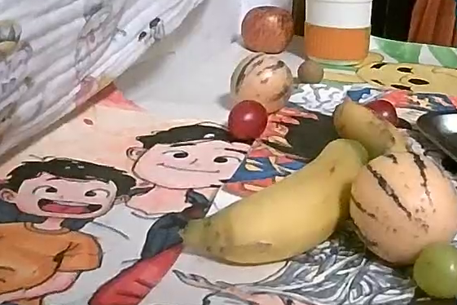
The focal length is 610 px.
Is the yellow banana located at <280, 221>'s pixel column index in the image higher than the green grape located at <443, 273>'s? no
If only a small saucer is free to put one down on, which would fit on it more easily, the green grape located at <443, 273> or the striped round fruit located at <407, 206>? the green grape
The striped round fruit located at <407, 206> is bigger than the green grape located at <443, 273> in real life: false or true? true
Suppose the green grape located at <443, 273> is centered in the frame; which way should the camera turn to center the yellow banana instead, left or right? left
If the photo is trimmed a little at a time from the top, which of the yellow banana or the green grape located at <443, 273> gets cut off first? the yellow banana
